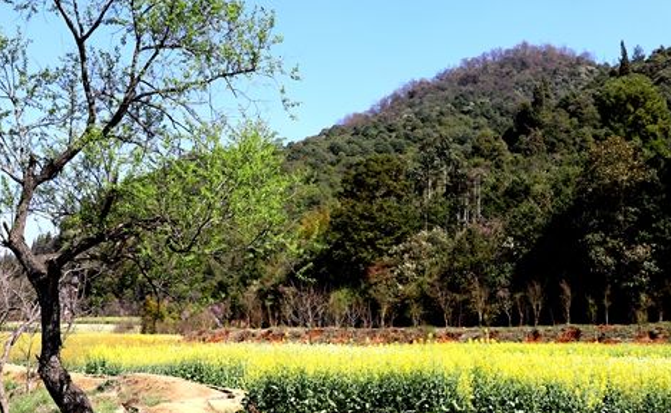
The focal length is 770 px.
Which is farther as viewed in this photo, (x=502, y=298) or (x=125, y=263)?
(x=502, y=298)

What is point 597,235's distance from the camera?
35.4 meters

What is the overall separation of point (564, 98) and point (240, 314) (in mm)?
33425

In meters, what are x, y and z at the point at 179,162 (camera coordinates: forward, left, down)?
(10.62, 2.15, -0.60)

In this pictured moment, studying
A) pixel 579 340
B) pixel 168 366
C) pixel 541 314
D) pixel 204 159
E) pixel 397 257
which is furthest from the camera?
pixel 397 257

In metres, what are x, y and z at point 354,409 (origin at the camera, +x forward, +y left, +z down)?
(14.17, -0.36, 3.75)

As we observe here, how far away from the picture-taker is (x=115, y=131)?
1145 cm

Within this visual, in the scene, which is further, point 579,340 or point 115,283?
point 579,340

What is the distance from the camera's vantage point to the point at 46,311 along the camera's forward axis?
1092 cm

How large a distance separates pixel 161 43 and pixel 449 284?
109 ft

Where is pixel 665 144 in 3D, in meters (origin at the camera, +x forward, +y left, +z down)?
(46.49, -19.85, -3.74)

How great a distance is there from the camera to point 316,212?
190 feet

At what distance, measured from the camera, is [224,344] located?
30.2 metres

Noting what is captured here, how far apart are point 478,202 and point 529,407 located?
146ft

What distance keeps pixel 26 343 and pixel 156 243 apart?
27587 mm

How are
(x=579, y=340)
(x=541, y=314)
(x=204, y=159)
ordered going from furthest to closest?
(x=541, y=314), (x=579, y=340), (x=204, y=159)

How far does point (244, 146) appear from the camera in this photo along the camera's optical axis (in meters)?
10.2

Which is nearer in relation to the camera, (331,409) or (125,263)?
(125,263)

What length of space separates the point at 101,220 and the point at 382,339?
24.9 meters

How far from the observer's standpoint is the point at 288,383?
50.0 ft

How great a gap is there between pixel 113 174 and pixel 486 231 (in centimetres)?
3592

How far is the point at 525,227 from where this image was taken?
136 ft

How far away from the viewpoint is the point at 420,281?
145 feet
